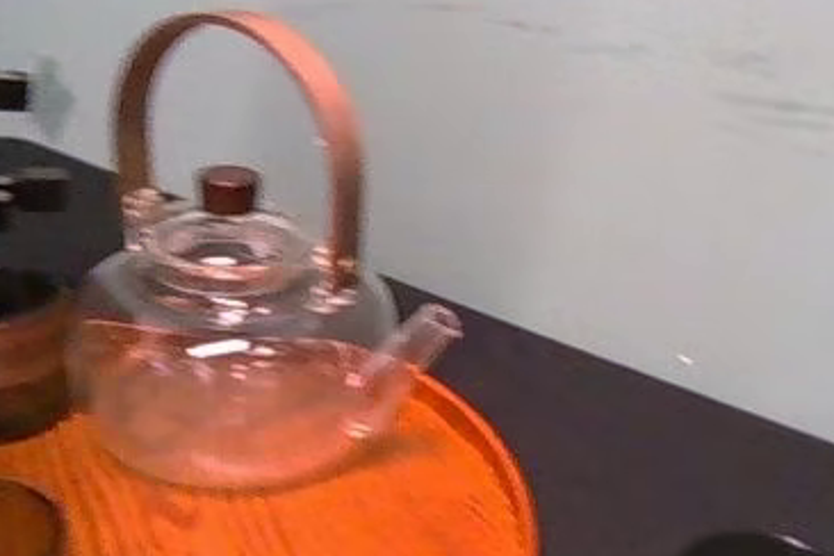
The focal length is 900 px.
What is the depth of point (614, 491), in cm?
41.2
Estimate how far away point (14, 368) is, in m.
0.377
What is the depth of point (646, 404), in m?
0.488
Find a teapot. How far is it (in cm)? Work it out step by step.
Pixel: (238, 349)
Endpoints: (123, 71), (322, 473)
Apparent size = √((322 − 123)² + (473 − 71)²) = 449 px
Physical size ≈ 18.8 cm
Depth = focal length × physical size / apparent size = 900 × 18.8 / 449 = 37.7 cm
